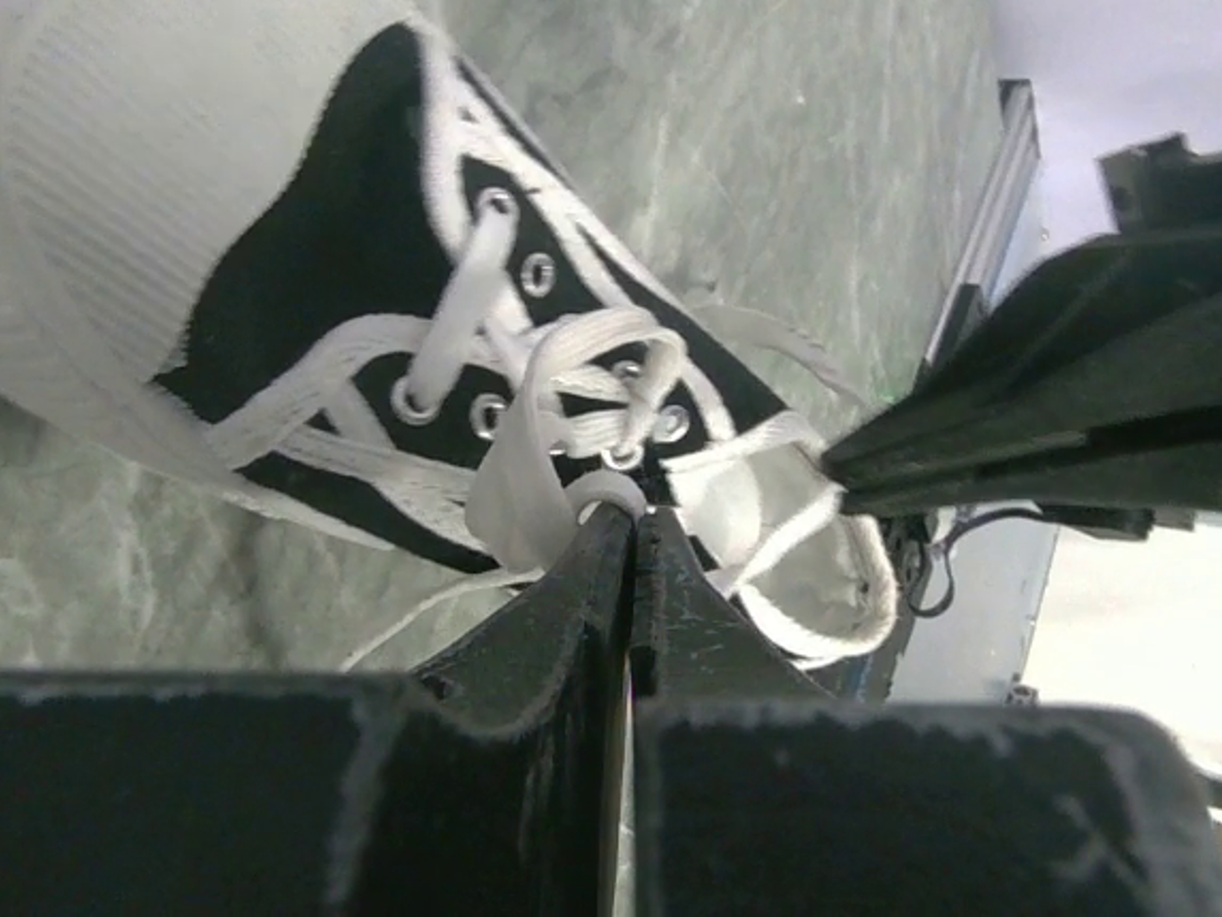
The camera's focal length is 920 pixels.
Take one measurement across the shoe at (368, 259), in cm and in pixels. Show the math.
Real size ≈ 8.5 cm
Edge pixels: (246, 504), (466, 64)
Apparent size = √((466 - 246)² + (504 - 64)²) = 492 px
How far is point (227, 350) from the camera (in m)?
0.13
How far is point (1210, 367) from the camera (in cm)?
15.6
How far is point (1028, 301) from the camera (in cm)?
20.2
